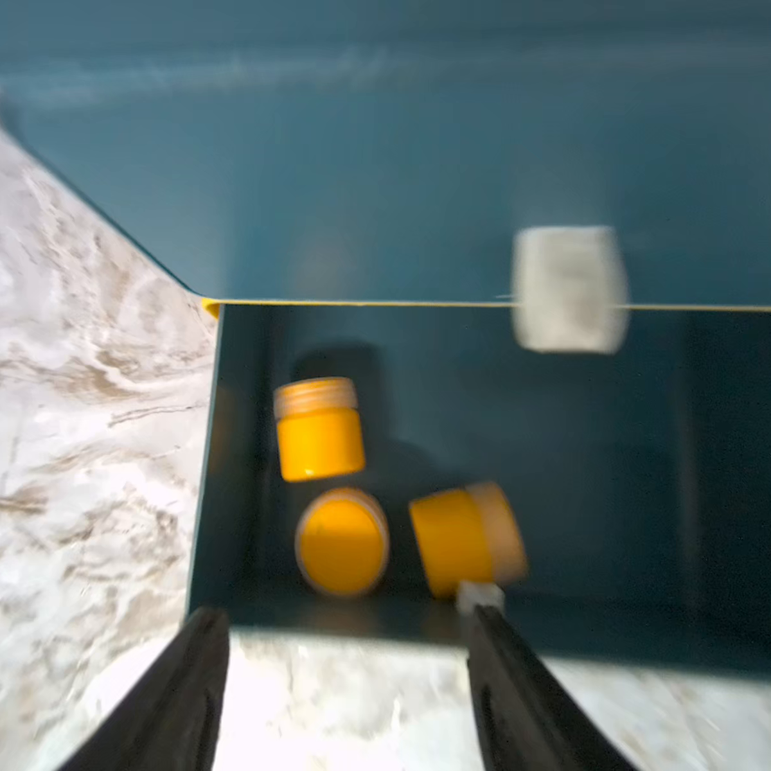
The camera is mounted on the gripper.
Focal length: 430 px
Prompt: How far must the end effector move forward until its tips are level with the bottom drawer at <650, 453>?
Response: around 9.0 cm

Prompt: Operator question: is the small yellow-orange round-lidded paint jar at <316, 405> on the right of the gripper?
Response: no

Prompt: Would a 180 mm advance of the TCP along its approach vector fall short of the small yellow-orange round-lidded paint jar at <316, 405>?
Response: no

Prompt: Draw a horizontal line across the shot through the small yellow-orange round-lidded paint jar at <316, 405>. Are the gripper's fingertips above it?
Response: no

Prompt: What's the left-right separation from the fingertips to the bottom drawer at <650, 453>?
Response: right by 12.7 cm

